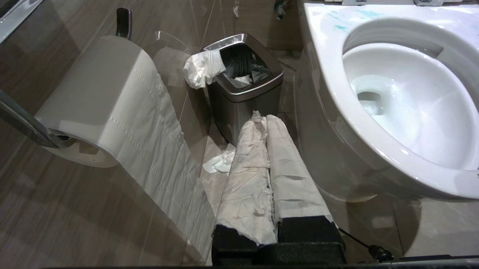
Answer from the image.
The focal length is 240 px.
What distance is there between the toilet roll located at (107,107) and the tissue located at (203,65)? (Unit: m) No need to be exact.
~0.50 metres
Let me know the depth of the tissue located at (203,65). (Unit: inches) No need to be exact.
~26 inches
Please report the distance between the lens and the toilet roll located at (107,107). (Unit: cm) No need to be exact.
~19 centimetres
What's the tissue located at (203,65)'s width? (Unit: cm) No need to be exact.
~11 centimetres
